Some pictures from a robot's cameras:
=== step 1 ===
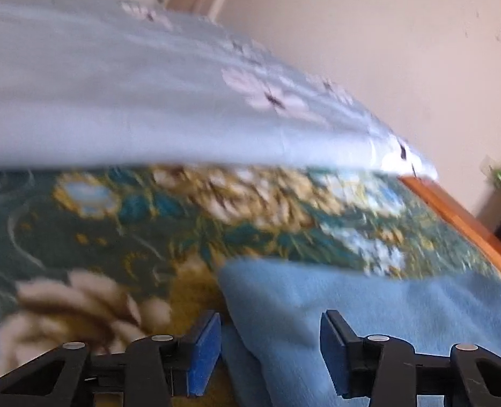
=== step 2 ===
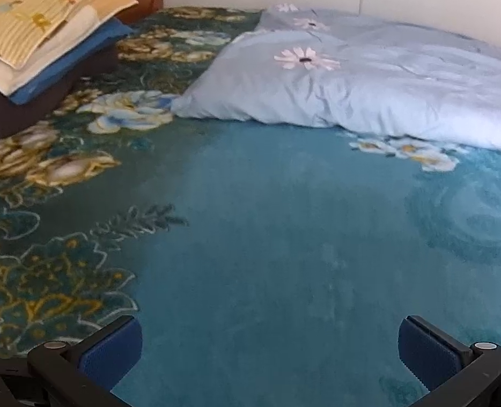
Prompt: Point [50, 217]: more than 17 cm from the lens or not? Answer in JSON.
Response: {"result": true}

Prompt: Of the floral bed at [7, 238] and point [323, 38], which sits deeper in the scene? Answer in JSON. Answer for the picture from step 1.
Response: {"result": "point [323, 38]"}

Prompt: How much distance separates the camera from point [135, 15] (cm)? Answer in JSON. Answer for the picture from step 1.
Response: {"result_cm": 106.8}

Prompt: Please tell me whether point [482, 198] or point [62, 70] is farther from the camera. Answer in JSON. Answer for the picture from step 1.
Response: {"result": "point [482, 198]"}

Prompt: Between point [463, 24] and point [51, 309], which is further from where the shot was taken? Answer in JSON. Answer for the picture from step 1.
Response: {"result": "point [463, 24]"}

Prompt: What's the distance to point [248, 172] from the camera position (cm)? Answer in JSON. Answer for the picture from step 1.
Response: {"result_cm": 58.3}

